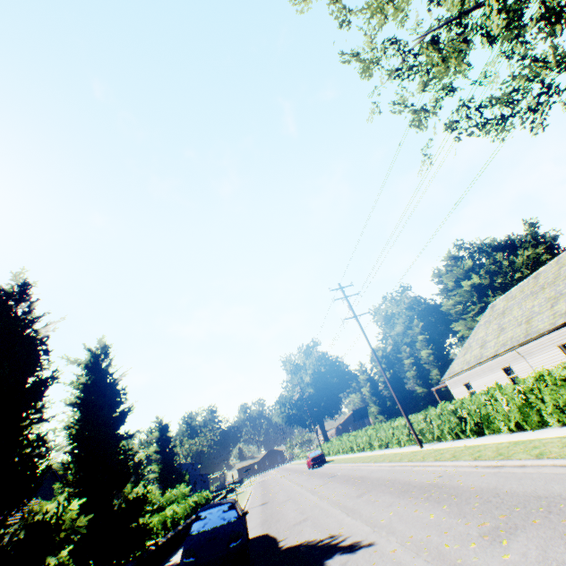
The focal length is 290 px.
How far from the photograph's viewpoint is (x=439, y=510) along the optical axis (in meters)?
6.94

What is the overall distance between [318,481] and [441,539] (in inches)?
713

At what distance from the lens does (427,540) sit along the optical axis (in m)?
5.65

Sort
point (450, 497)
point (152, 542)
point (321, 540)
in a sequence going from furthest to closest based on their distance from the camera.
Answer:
point (152, 542)
point (321, 540)
point (450, 497)

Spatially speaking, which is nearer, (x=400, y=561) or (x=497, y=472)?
(x=400, y=561)

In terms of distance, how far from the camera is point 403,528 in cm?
666

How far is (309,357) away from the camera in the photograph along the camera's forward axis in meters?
66.8

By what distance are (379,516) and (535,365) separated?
18374mm

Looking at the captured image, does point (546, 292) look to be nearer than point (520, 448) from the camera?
No

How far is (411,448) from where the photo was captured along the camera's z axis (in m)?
18.4

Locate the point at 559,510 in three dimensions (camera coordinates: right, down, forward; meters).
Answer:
(4.79, 3.94, 4.92)

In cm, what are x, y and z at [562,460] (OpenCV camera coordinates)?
(660, 420, 670)

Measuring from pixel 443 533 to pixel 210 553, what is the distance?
630cm

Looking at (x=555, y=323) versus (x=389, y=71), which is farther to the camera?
(x=555, y=323)

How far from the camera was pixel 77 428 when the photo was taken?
13.2 meters

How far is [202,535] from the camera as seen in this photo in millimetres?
8733

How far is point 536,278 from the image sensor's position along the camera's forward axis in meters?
22.2

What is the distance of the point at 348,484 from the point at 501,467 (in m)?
8.75

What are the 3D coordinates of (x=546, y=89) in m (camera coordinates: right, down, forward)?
(10.75, -7.87, 11.64)

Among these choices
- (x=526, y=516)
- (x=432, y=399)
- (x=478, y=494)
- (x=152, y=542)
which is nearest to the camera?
(x=526, y=516)

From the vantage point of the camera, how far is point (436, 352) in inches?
2154

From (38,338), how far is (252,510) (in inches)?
692

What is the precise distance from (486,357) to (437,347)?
35716mm
